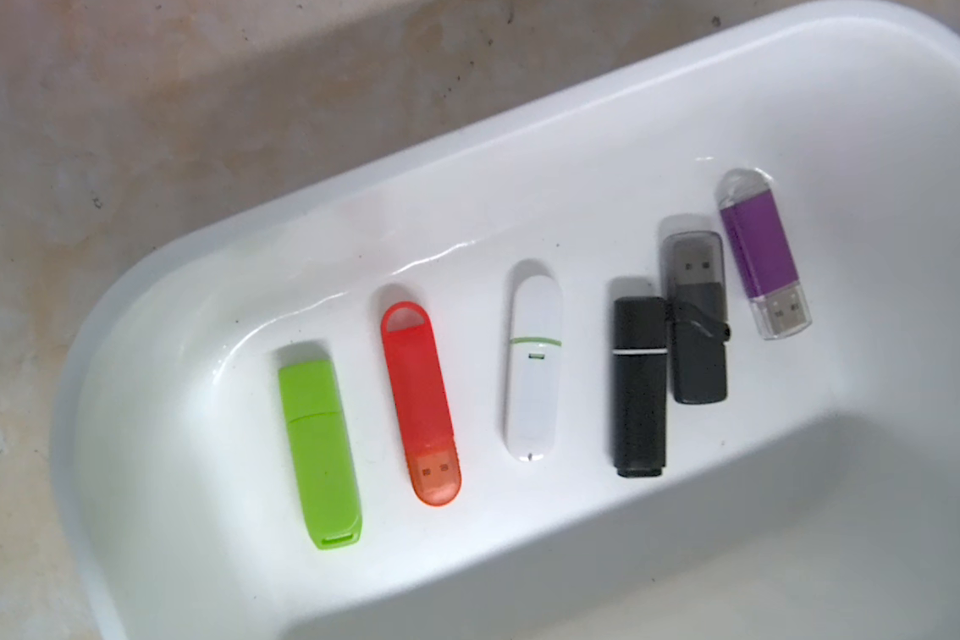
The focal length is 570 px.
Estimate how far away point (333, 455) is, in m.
0.18
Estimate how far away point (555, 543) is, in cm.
20.0
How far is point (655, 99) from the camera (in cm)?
14.0
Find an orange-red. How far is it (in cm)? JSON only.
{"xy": [421, 400], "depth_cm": 18.7}
